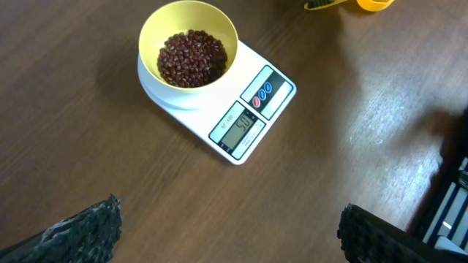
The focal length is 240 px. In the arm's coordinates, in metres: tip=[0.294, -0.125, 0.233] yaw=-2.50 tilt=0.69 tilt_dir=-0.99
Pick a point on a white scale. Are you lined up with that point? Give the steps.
White scale: at (229, 114)
Where the gripper would land, going straight down: (225, 196)
Gap right in the image ≈ 0.004 m
Gap up in the image ≈ 0.113 m
Image right, in the arm's axes = (cos(yaw), sin(yaw)) = (cos(-2.50), sin(-2.50)) = (-0.801, -0.598)
Image up, in the arm's axes = (-sin(yaw), cos(yaw)) = (0.598, -0.801)
Move = gap right × image right + gap up × image up = 0.004 × (-0.801, -0.598) + 0.113 × (0.598, -0.801) = (0.064, -0.093) m
Target = tip + move = (0.294, -0.125) + (0.064, -0.093) = (0.358, -0.218) m
Distance to move = √(0.064² + (-0.093)²) = 0.113 m
Lined up (within 0.02 m)? 0.113 ≥ 0.02, so no
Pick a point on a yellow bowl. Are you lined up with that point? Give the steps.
Yellow bowl: at (183, 15)
Where the gripper would land, going straight down: (225, 196)
Gap right in the image ≈ -0.061 m
Gap up in the image ≈ 0.234 m
Image right, in the arm's axes = (cos(yaw), sin(yaw)) = (cos(-2.50), sin(-2.50)) = (-0.801, -0.598)
Image up, in the arm's axes = (-sin(yaw), cos(yaw)) = (0.598, -0.801)
Move = gap right × image right + gap up × image up = -0.061 × (-0.801, -0.598) + 0.234 × (0.598, -0.801) = (0.189, -0.151) m
Target = tip + move = (0.294, -0.125) + (0.189, -0.151) = (0.483, -0.276) m
Distance to move = √(0.189² + (-0.151)²) = 0.242 m
Lined up (within 0.02 m)? 0.242 ≥ 0.02, so no
